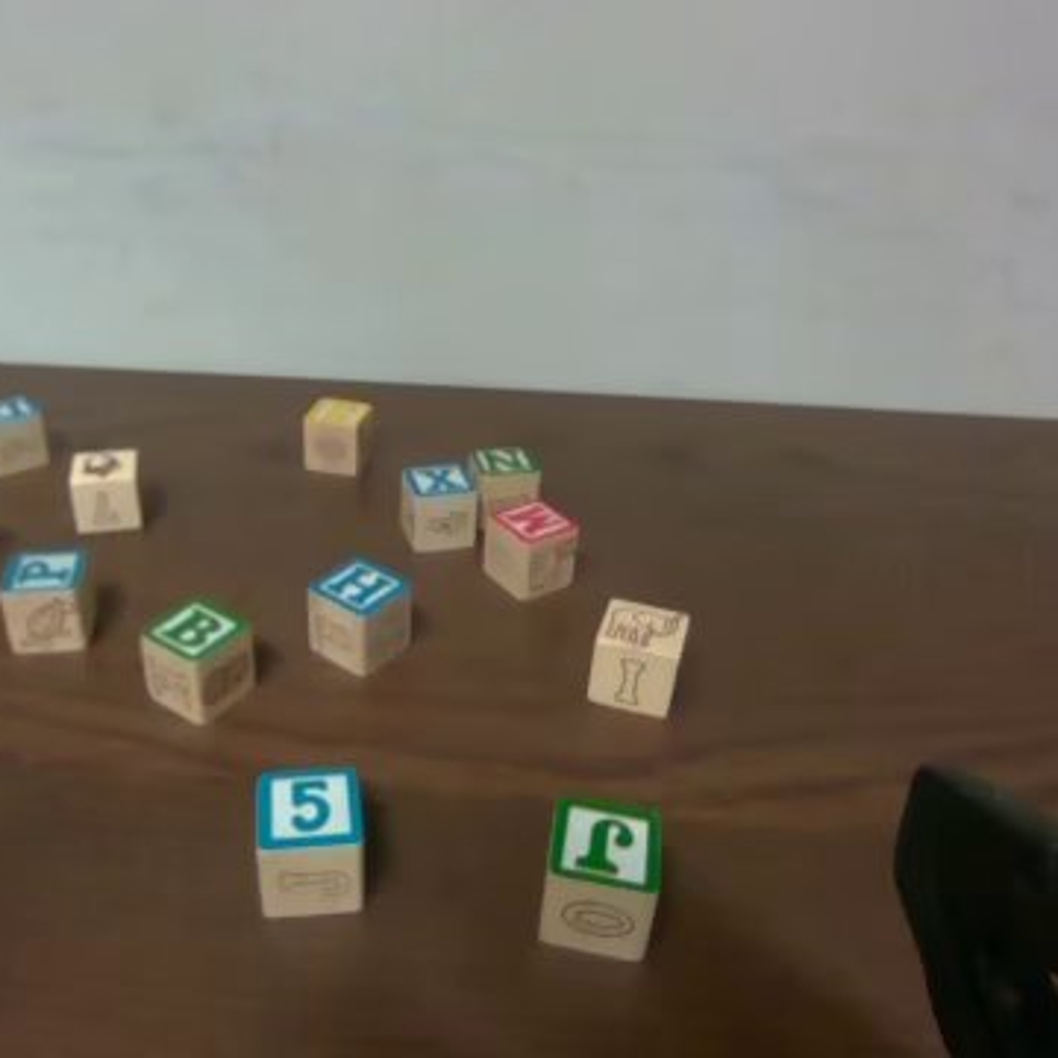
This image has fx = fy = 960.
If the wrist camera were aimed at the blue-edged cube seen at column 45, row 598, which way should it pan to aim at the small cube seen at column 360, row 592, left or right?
right
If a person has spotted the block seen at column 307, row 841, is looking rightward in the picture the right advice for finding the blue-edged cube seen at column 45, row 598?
no
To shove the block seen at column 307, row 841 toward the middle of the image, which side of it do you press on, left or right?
left
